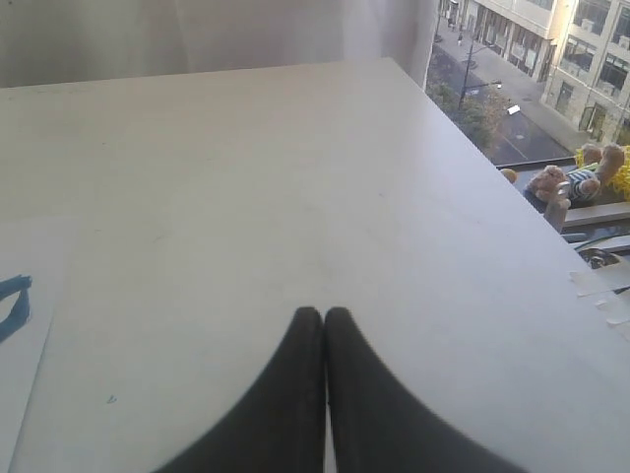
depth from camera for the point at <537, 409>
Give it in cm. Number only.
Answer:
27.3
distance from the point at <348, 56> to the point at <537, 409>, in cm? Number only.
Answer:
63.8
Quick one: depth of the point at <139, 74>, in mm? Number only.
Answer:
750
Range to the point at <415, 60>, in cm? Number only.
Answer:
81.5
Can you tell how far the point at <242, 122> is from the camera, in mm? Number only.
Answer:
580
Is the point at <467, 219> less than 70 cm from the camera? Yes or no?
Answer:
Yes
